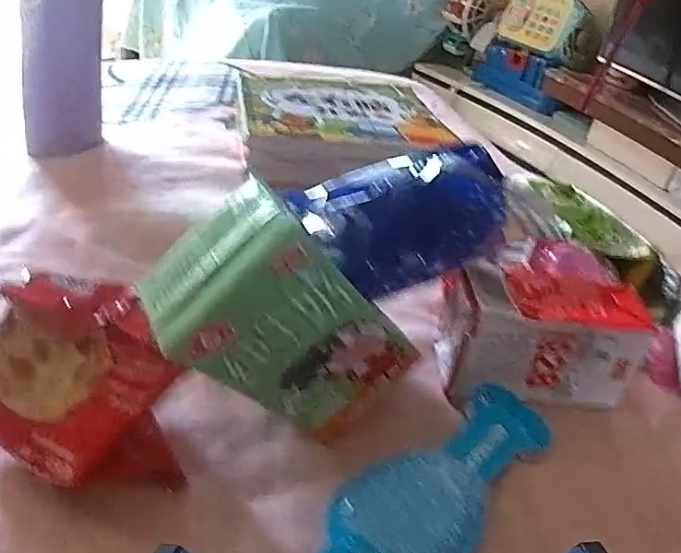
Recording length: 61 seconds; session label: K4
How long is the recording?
The recording is 61 seconds long.
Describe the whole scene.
Several colourful packages and other items are spread over a pink cloth in a room, and the image is somewhat blurred. A green box and a shiny dark blue item are in the middle, with a red package to the left and a light blue object in front. Behind them are a purple cylinder, a patterned box, and a low cabinet with other things on it.
Give the depth of the spot at (663, 280) relative to the camera.
29.7 centimeters
How much more remote from the camera is the purple flask at (65, 26) than the green carton at (264, 321)?
18.4 centimeters
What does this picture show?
It shows a blurry view of assorted boxes, snack-like packages and a translucent blue object on a pink cloth indoors.
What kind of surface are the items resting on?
A pink cloth-covered surface
From where the camera sits, does the spot at (544, 320) lie nearer than the blue plastic blister pack at (430, 505)? Reply YES or NO.
NO
Depth reading at the crumpled blue wrapper at (402, 229)?
20.1 centimeters
